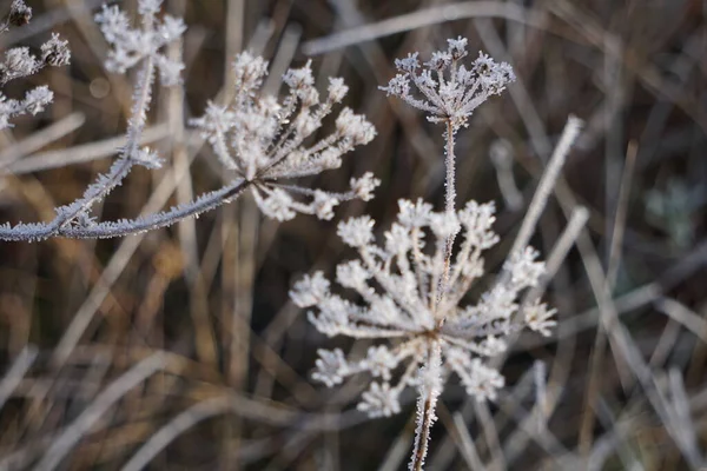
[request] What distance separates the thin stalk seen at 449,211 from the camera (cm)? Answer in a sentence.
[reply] The camera is separated from the thin stalk seen at 449,211 by 28.2 cm.
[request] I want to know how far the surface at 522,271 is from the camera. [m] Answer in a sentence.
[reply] The distance between the lens and the surface at 522,271 is 0.286 m.
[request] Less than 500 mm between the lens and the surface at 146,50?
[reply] yes
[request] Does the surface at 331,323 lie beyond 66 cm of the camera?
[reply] no
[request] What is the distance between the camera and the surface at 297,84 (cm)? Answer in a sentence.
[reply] From the lens, the surface at 297,84 is about 28.4 cm away.
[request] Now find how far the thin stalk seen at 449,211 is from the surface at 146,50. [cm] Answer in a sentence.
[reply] The straight-line distance between the surface at 146,50 and the thin stalk seen at 449,211 is 8.2 cm.
